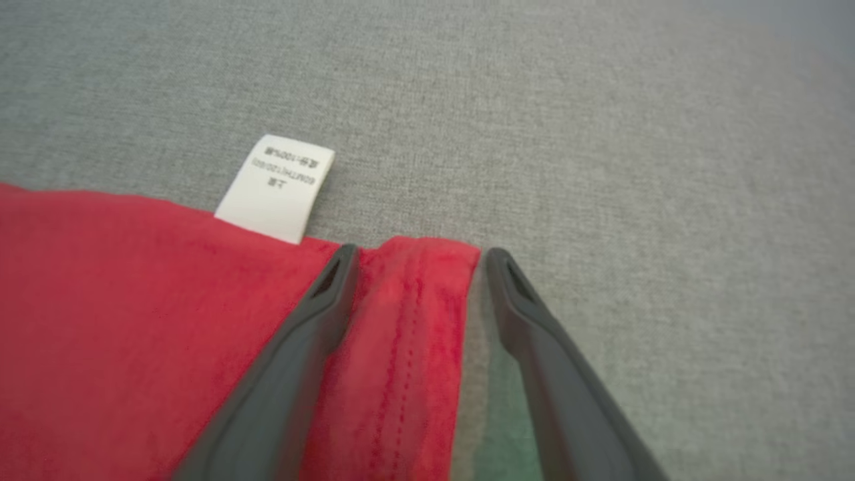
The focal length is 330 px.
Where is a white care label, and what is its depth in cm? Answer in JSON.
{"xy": [271, 194], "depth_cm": 9.5}
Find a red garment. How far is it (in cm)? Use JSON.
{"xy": [149, 296], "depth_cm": 8.7}
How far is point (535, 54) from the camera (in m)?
0.14
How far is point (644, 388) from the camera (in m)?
0.09
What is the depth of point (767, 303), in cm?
10.5
